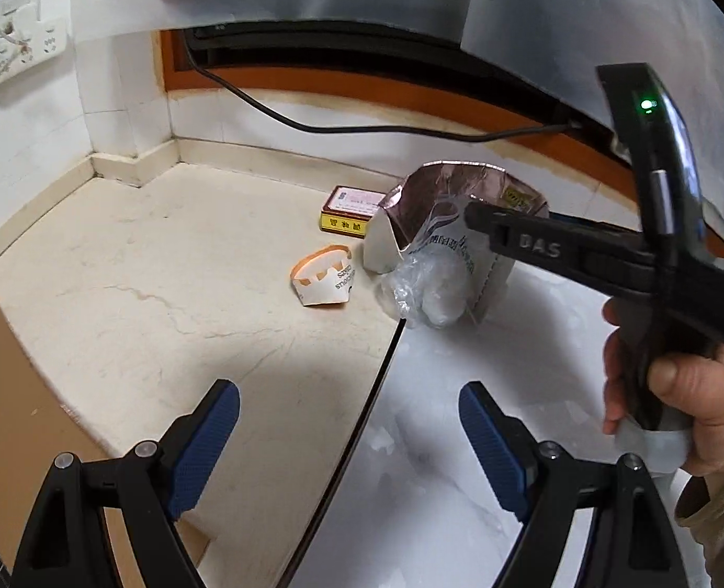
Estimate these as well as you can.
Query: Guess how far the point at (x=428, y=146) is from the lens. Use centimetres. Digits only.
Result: 28.5
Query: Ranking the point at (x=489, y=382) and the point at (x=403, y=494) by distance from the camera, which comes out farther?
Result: point at (x=489, y=382)
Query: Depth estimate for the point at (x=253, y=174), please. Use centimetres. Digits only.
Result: 37.6
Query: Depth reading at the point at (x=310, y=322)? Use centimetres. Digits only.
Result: 23.2
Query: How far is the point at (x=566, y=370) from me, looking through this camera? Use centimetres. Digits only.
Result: 22.4
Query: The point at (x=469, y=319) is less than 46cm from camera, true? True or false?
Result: true
